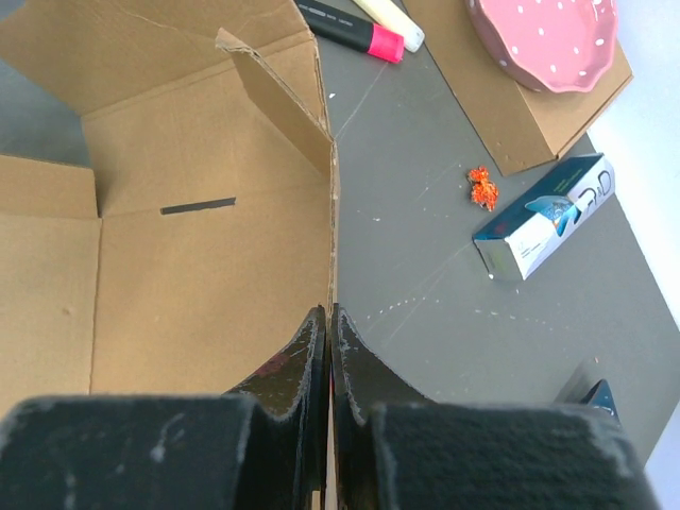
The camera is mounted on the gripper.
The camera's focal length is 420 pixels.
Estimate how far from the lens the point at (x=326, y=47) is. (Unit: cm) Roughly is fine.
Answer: About 36 cm.
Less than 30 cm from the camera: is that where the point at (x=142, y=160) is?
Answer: Yes.
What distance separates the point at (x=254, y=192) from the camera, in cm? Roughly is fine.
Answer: About 21 cm.
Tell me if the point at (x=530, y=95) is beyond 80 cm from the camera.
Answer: No.
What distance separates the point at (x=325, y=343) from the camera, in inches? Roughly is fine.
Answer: About 4 in.
